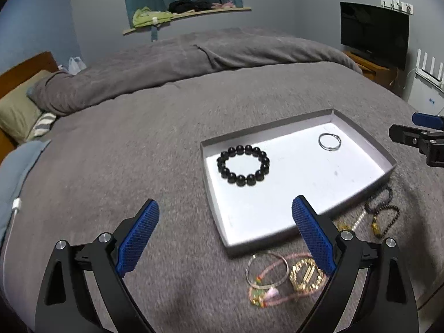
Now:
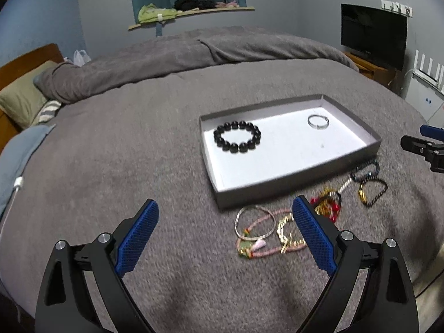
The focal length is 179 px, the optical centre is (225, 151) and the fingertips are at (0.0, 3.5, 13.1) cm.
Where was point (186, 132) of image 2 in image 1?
[186, 158]
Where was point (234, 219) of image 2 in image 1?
[245, 267]
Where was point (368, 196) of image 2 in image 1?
[381, 226]
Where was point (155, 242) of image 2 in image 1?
[163, 290]
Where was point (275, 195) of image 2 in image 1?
[287, 237]
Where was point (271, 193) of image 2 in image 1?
[283, 236]
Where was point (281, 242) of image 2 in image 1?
[294, 288]
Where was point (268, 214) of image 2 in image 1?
[281, 259]
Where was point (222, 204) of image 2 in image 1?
[232, 253]
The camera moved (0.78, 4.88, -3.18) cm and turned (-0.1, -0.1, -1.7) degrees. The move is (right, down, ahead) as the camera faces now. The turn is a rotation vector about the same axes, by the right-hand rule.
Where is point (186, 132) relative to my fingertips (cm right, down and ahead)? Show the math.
In image 1: (186, 158)
Lens distortion: small
Without the rotation = (186, 158) rotated by (0.1, 0.1, 1.7) degrees = (186, 157)
Parallax in y = 157 - 132 = 25 px
Pixels from centre = 157 - 151 = 6 px
Depth = (focal length * move down - pixels from centre * move ahead) / parallax = (179 * 4.88 - 6 * (-3.18)) / 25 = (873.52 - (-19.08)) / 25 = 892.6 / 25 = 35.7 cm
Right of the camera: about -8.0 cm
Down from the camera: about -3.7 cm
Offset = (right, down, depth) - fingertips = (-8.0, -3.7, 35.7) - (0.0, 3.5, 13.1) = (-8.0, -7.2, 22.6) cm
Is that point where the fingertips would close? no
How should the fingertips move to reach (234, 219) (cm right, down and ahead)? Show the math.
In image 1: (245, 267)
Lens distortion: too large to triangulate
Estimated depth: about 20.0 cm
Right of the camera: about 1.0 cm
Down from the camera: about 8.1 cm
Offset = (right, down, depth) - fingertips = (1.0, 8.1, 20.0) - (0.0, 3.5, 13.1) = (1.0, 4.6, 6.9) cm
Is that point where the fingertips would close? no
